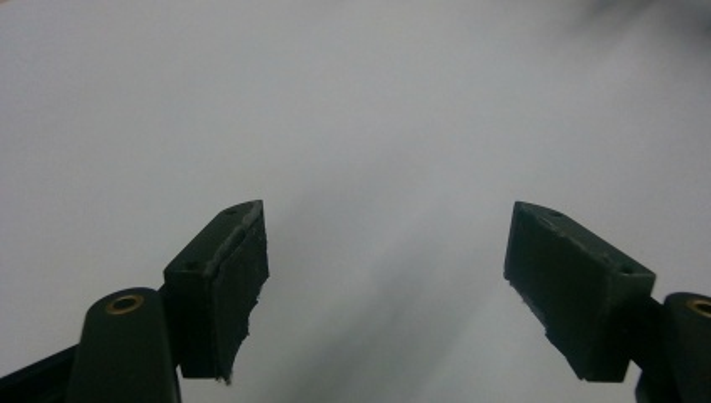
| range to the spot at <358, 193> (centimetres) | 20.7 |
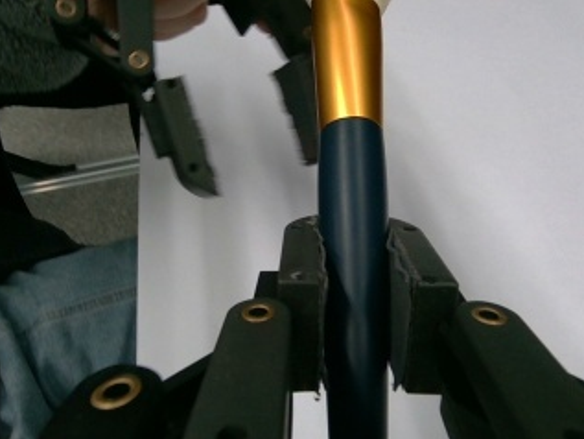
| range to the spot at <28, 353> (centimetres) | 31.0 |
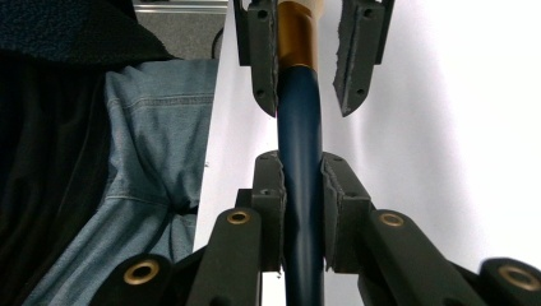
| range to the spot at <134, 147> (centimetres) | 29.3 |
